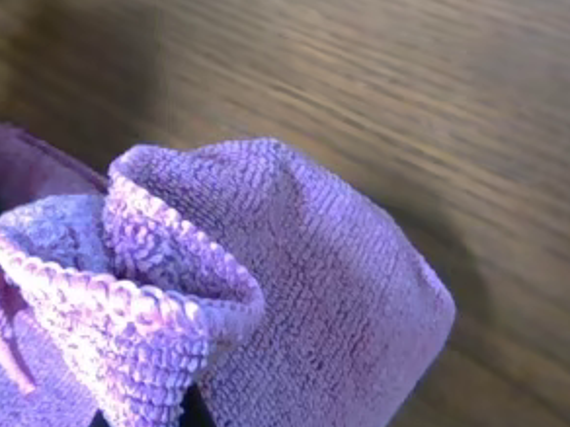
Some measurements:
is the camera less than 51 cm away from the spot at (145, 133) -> Yes.
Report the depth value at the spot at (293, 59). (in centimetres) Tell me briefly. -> The depth is 27.2 cm.
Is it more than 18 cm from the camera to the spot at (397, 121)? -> Yes.
